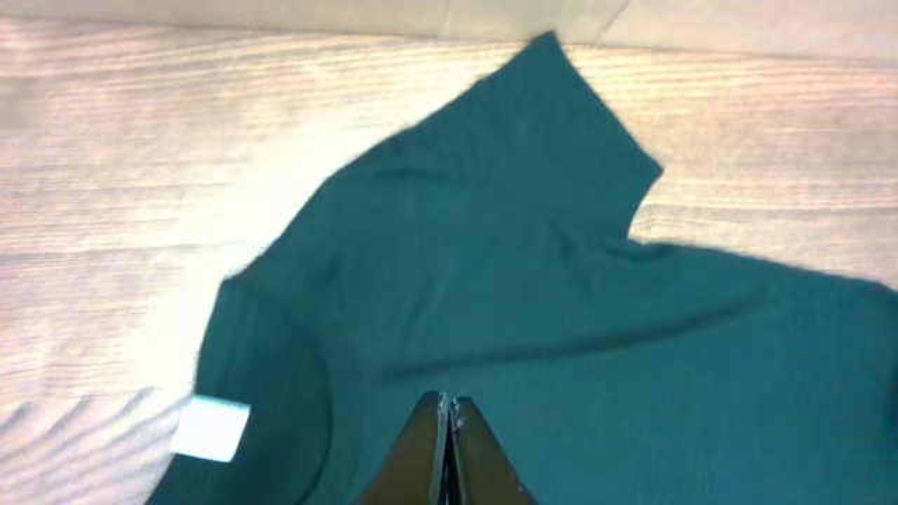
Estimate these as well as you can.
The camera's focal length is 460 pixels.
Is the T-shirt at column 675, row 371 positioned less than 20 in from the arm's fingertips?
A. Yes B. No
A
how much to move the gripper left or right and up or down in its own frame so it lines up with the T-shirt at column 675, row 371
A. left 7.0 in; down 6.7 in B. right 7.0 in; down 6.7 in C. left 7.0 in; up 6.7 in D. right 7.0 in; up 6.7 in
B
